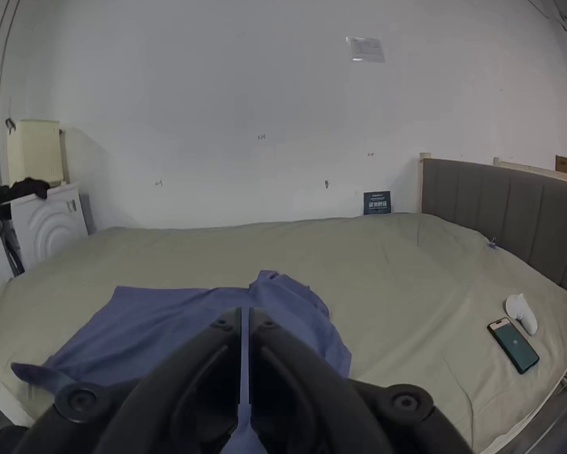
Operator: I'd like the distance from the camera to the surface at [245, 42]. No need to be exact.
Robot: 39 in
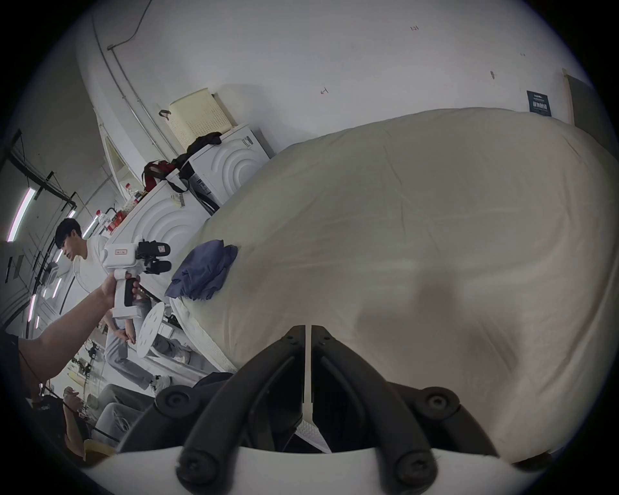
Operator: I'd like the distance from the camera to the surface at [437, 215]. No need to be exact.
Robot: 9 in
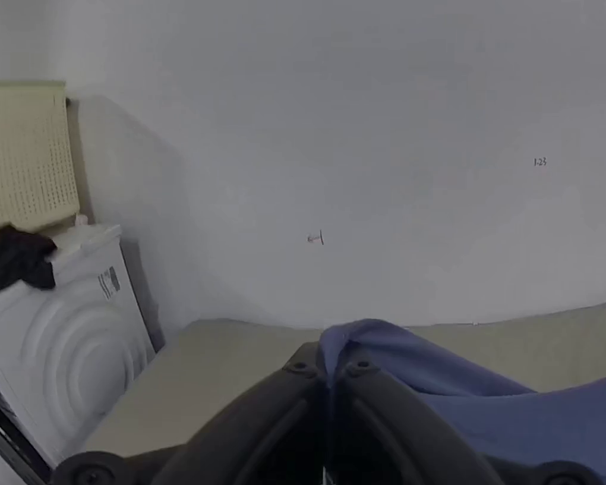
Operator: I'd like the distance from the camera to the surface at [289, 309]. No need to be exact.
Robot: 41 in
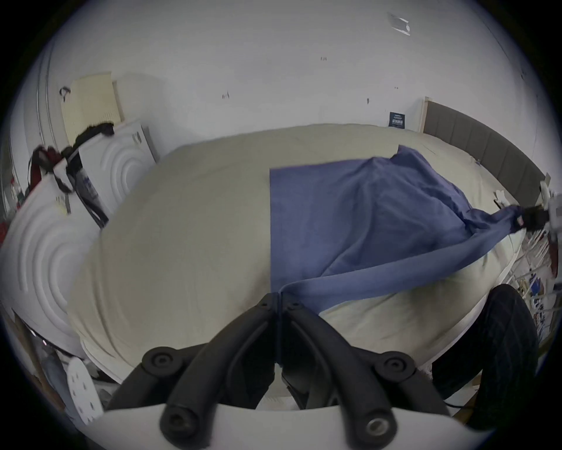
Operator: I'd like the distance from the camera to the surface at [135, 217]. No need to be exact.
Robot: 16 in
